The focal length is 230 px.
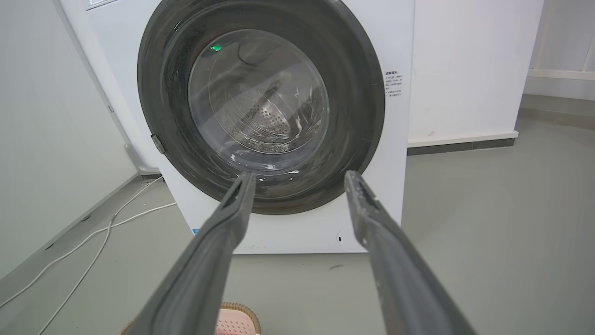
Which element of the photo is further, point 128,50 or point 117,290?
point 117,290

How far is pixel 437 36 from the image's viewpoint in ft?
2.73

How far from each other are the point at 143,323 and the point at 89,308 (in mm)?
966

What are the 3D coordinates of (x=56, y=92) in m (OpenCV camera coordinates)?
(-1.047, -0.319, 0.947)

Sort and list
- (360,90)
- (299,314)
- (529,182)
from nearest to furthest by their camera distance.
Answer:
(360,90) < (299,314) < (529,182)

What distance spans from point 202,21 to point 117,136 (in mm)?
1182

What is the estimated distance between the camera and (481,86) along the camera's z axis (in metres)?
0.90

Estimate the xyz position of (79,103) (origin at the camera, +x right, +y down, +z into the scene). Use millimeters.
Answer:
(-1024, -295, 1044)

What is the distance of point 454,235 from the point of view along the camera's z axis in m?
0.69

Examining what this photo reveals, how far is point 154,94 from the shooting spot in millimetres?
458

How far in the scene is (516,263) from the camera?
1.871ft

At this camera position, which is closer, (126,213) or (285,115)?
(285,115)

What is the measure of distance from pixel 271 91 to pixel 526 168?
1.07m

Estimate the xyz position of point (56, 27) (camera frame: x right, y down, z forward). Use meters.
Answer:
(-1.063, -0.614, 0.943)

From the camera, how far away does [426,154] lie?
3.630 feet

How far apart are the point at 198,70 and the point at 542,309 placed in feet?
2.97

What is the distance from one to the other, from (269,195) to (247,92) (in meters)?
0.24

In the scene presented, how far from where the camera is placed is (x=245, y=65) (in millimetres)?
450

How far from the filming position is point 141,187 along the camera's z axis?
1.34m

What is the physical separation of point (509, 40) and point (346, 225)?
0.93m

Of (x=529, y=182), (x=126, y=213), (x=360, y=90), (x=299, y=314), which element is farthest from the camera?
(x=126, y=213)

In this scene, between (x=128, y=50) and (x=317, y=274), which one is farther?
(x=317, y=274)

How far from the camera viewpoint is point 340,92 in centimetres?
40.4
